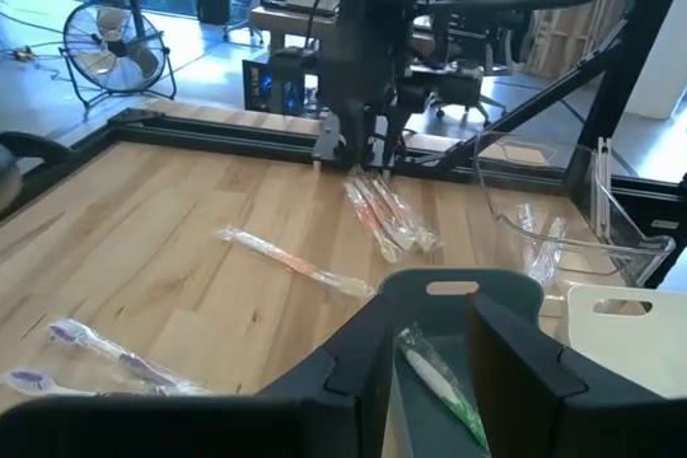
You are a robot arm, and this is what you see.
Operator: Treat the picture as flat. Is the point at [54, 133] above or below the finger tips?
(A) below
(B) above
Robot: B
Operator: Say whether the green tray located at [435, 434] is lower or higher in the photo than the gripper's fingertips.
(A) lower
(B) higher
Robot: A
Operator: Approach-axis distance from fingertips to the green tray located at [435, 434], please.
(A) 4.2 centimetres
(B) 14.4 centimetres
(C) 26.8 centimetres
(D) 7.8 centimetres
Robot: B
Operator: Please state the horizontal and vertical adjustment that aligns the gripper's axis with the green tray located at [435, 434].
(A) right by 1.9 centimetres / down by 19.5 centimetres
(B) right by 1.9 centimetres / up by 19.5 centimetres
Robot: A
